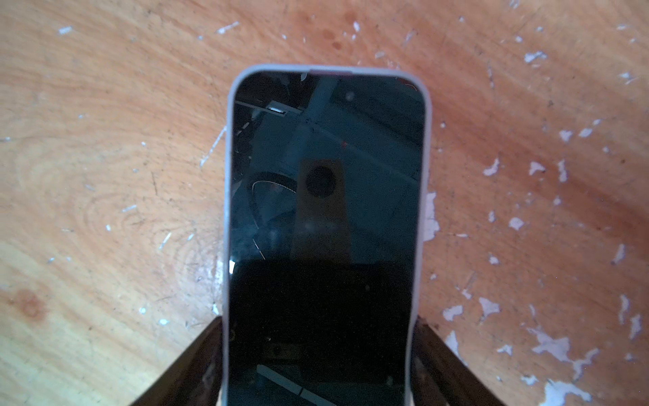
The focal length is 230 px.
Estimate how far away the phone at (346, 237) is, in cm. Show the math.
Physical size ≈ 8.0 cm
Opposite edges: (224, 234), (422, 240)
Apparent size = √((422 - 224)² + (240 - 234)²) = 198 px
Distance = focal length · physical size / apparent size = 230 · 8.0 / 198 = 9.3 cm
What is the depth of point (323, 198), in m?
0.09
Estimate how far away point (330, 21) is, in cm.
9.2
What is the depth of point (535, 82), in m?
0.09
